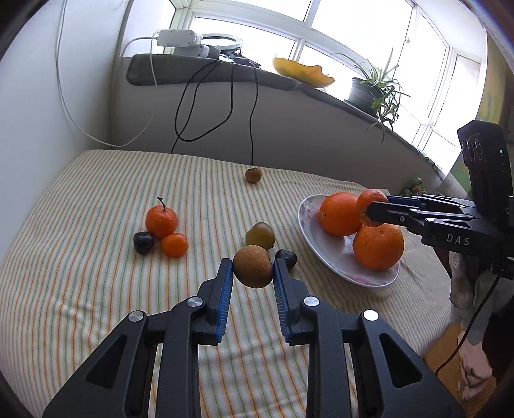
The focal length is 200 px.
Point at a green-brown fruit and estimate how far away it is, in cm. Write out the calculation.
Location: (260, 235)
Edges: (247, 231), (275, 239)
Size in the image = sqrt((275 - 247)^2 + (239 - 231)^2) = 29 px
Actual size ≈ 3.3 cm
Depth = focal length * actual size / size in the image = 200 * 3.3 / 29 = 22.8 cm
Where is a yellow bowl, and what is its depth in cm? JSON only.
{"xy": [302, 72], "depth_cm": 40.1}
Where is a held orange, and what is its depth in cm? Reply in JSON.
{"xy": [367, 200], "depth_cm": 16.2}
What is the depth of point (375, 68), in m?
0.485
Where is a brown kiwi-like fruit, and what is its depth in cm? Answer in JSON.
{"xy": [252, 266], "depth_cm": 10.9}
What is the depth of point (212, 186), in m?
0.293
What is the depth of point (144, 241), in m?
0.173
